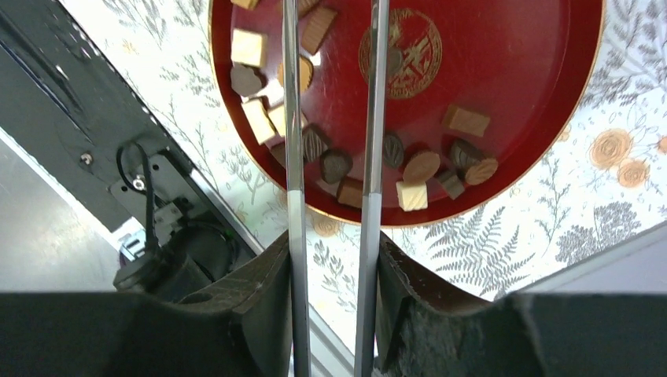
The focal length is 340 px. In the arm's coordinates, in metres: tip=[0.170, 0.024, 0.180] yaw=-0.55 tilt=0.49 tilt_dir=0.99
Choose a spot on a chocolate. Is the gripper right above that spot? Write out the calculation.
Chocolate: at (334, 159)
Going straight down, the gripper lands at: (333, 140)
Offset right in the picture ≈ 0.001 m
Offset up in the picture ≈ -0.013 m
Picture right, in the arm's axes = (cos(yaw), sin(yaw)) = (cos(-0.55), sin(-0.55)) = (0.853, -0.523)
Picture up, in the arm's axes = (-sin(yaw), cos(yaw)) = (0.523, 0.853)
Move = offset right × picture right + offset up × picture up = 0.001 × (0.853, -0.523) + (-0.013) × (0.523, 0.853) = (-0.006, -0.012) m
Goal = tip + move = (0.170, 0.024) + (-0.006, -0.012) = (0.164, 0.012) m
Length of the move = √((-0.006)² + (-0.012)²) = 0.013 m
Lined up (within 0.02 m)? 0.013 < 0.02, so yes
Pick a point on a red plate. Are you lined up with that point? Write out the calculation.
Red plate: at (506, 63)
Going straight down, the gripper lands at: (333, 140)
Offset right in the picture ≈ 0.148 m
Offset up in the picture ≈ 0.066 m
Picture right, in the arm's axes = (cos(yaw), sin(yaw)) = (cos(-0.55), sin(-0.55)) = (0.853, -0.523)
Picture up, in the arm's axes = (-sin(yaw), cos(yaw)) = (0.523, 0.853)
Move = offset right × picture right + offset up × picture up = 0.148 × (0.853, -0.523) + 0.066 × (0.523, 0.853) = (0.161, -0.021) m
Goal = tip + move = (0.170, 0.024) + (0.161, -0.021) = (0.331, 0.003) m
Length of the move = √(0.161² + (-0.021)²) = 0.162 m
Lined up (within 0.02 m)? 0.162 ≥ 0.02, so no
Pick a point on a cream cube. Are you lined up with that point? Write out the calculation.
Cream cube: at (413, 192)
Going straight down, the gripper lands at: (333, 140)
Offset right in the picture ≈ 0.073 m
Offset up in the picture ≈ -0.047 m
Picture right, in the arm's axes = (cos(yaw), sin(yaw)) = (cos(-0.55), sin(-0.55)) = (0.853, -0.523)
Picture up, in the arm's axes = (-sin(yaw), cos(yaw)) = (0.523, 0.853)
Move = offset right × picture right + offset up × picture up = 0.073 × (0.853, -0.523) + (-0.047) × (0.523, 0.853) = (0.038, -0.078) m
Goal = tip + move = (0.170, 0.024) + (0.038, -0.078) = (0.208, -0.054) m
Length of the move = √(0.038² + (-0.078)²) = 0.087 m
Lined up (within 0.02 m)? 0.087 ≥ 0.02, so no
